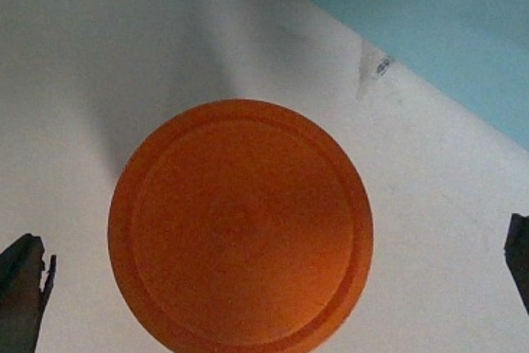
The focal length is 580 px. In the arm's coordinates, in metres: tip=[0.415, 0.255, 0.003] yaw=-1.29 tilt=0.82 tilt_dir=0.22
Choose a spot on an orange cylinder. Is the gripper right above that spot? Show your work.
Orange cylinder: pixel (239, 235)
Spot straight below the gripper: (251, 239)
Gap right in the picture ≈ -0.002 m
Gap up in the picture ≈ 0.001 m
Picture right, in the arm's axes = (cos(yaw), sin(yaw)) = (cos(-1.29), sin(-1.29)) = (0.277, -0.961)
Picture up, in the arm's axes = (-sin(yaw), cos(yaw)) = (0.961, 0.277)
Move = gap right · picture right + gap up · picture up = -0.002 · (0.277, -0.961) + 0.001 · (0.961, 0.277) = (0.000, 0.002) m
Goal = tip + move = (0.415, 0.255) + (0.000, 0.002) = (0.415, 0.257) m
Length of the move = √(0.000² + 0.002²) = 0.002 m
Lined up (within 0.02 m)? 0.002 < 0.02, so yes
